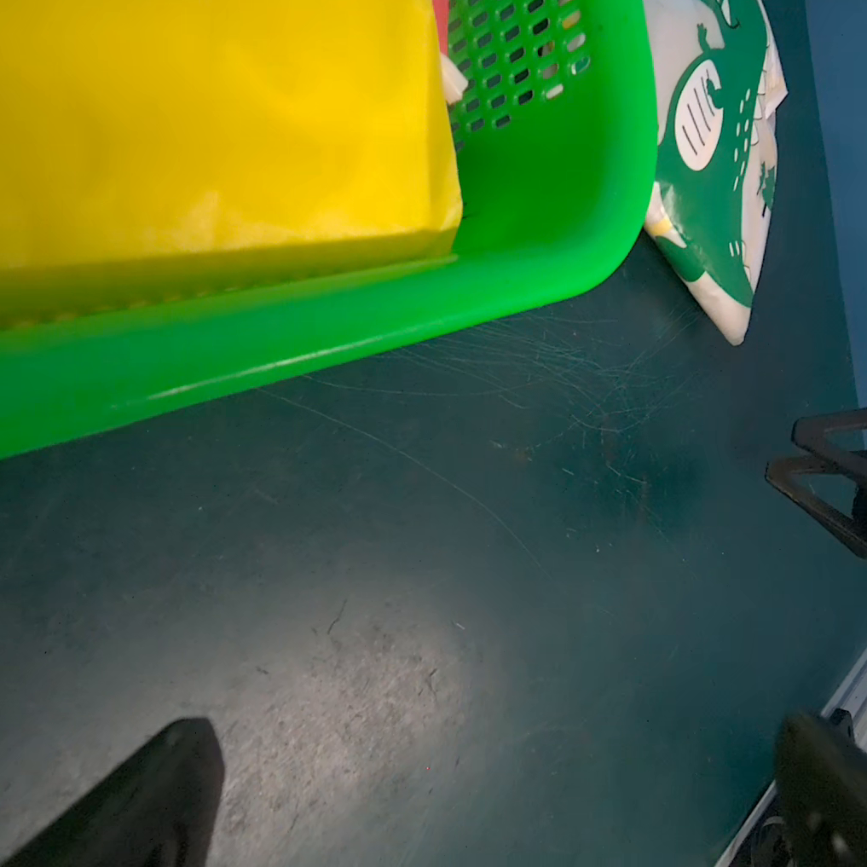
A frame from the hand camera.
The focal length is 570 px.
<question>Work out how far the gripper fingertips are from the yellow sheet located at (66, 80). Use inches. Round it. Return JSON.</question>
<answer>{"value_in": 5}</answer>
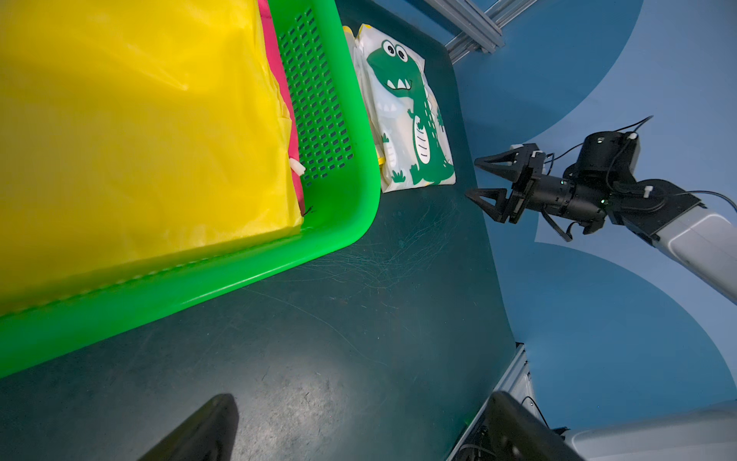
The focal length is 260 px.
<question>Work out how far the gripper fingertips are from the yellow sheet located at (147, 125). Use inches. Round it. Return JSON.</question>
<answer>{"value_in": 7}</answer>
